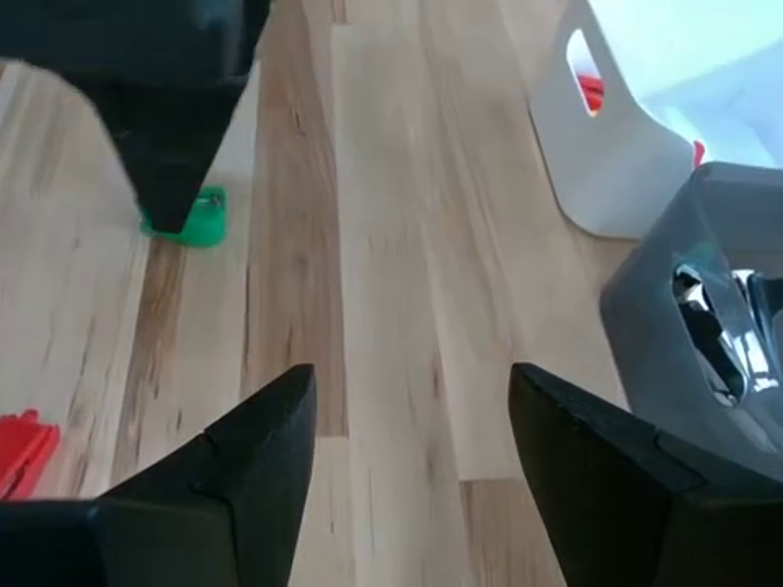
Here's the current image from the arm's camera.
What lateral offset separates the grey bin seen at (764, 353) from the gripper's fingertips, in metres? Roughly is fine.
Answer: 0.12 metres to the right
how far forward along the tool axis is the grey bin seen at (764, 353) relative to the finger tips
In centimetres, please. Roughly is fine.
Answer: 6 centimetres
